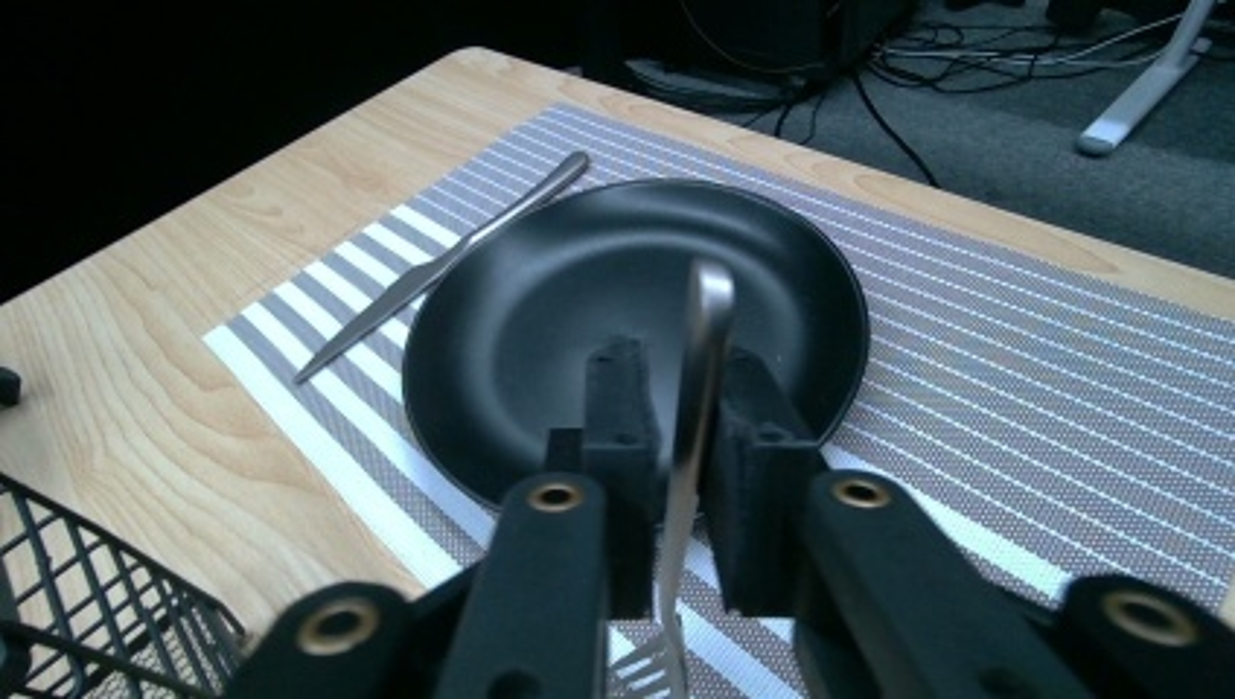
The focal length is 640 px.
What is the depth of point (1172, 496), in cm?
23.0
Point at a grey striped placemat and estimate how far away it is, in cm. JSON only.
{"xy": [1044, 412], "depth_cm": 25.9}
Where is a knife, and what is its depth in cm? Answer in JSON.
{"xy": [409, 283], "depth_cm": 37.3}
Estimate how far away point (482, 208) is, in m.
0.417
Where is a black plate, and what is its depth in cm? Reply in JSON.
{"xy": [572, 283], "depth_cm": 34.0}
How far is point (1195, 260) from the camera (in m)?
1.089
